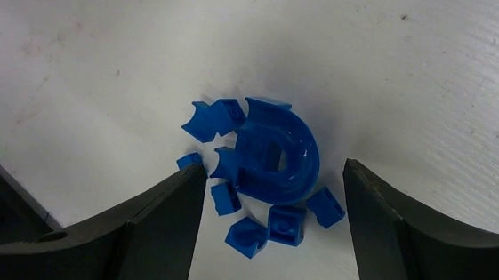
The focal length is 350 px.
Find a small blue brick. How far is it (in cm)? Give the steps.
Pixel: (323, 204)
Edges: (315, 194), (335, 222)
Size in pixels = sqrt((335 - 315)**2 + (222 - 194)**2) = 34 px
Physical size ~ 1.5 cm
Depth = focal length * physical size / size in pixels = 350 * 1.5 / 34 = 15.4 cm
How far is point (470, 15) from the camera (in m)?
0.14
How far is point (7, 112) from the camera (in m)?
0.25
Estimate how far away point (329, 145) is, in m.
0.16
